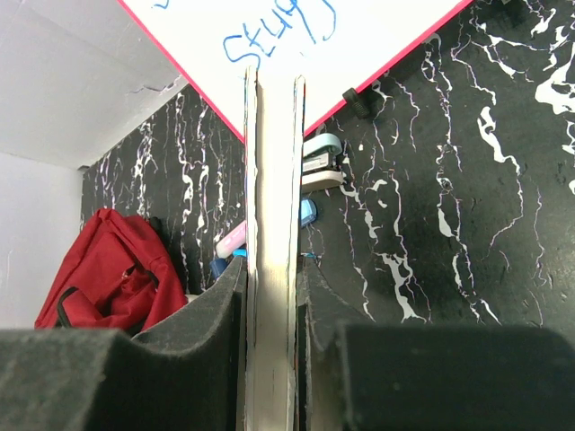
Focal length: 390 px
distance from camera to point 1,286? 0.757m.
distance from camera to point 301,145? 0.116m.
distance from camera to point 342,148? 0.421m.
distance from camera to point 106,225? 0.640m.
distance from camera to point 490,385? 0.031m.
distance from camera to point 5,197? 0.816m.
